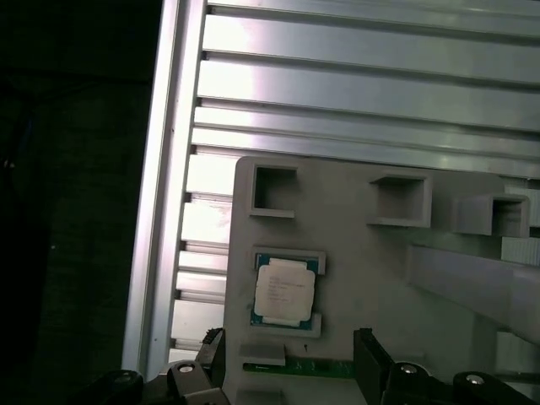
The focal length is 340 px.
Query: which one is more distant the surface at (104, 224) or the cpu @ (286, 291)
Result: The surface at (104, 224).
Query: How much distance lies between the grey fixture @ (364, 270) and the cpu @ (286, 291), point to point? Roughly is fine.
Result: 66 millimeters.
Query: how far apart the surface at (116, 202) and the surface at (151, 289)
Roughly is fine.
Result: 924 millimeters.
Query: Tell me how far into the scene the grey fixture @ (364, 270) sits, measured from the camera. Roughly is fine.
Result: 265 millimeters.
